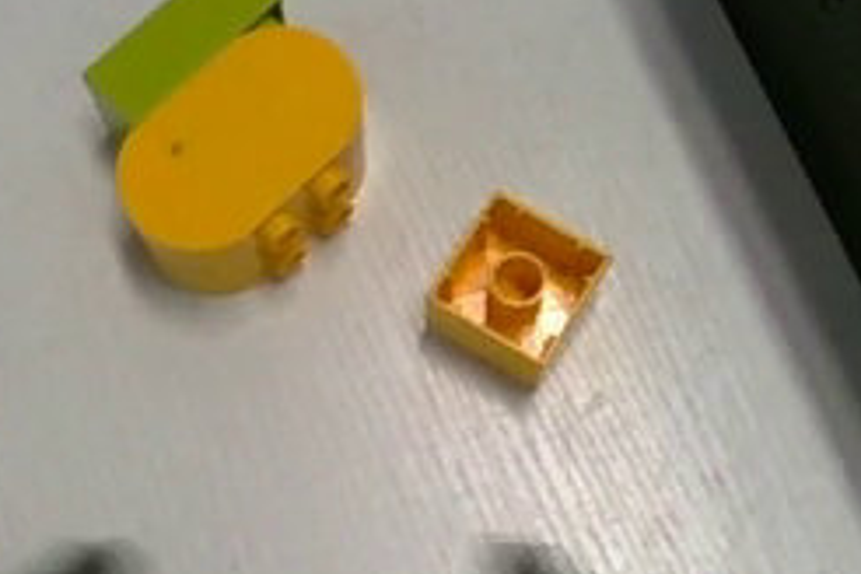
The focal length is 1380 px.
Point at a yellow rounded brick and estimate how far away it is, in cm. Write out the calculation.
Location: (239, 166)
Opposite edges: (152, 255), (353, 70)
Span in the image = sqrt((353 - 152)^2 + (255 - 70)^2) = 273 px
Physical span ≈ 6.4 cm
Distance = focal length * physical span / span in the image = 1380 * 6.4 / 273 = 32.4 cm
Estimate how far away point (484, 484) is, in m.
0.326
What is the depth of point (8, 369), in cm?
33.8
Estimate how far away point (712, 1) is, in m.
0.354
